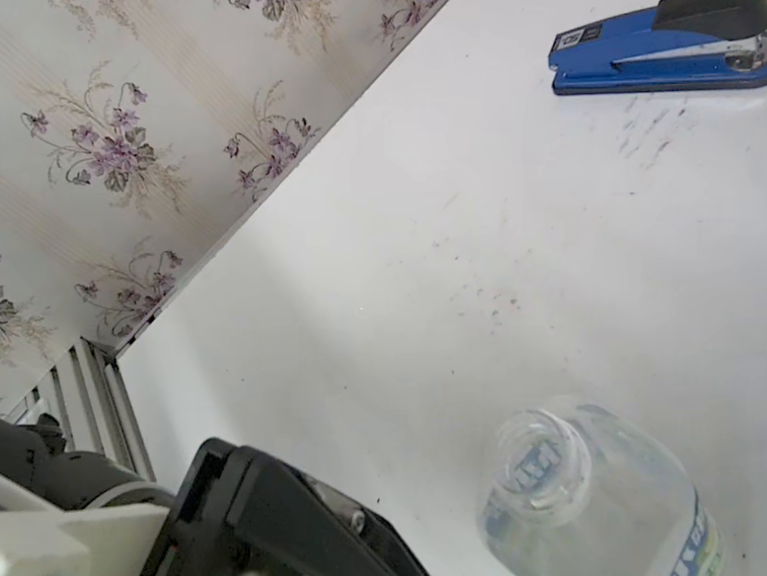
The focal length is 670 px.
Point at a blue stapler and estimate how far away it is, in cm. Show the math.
Location: (694, 43)
Edges: (658, 4), (677, 90)
Size in pixels = √((677 - 658)² + (90 - 4)²) = 88 px
Real size ≈ 5.8 cm
Distance from the camera = focal length · real size / size in pixels = 670 · 5.8 / 88 = 44.2 cm
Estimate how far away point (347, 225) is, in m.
0.591
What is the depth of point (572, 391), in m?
0.405
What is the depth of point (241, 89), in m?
0.709
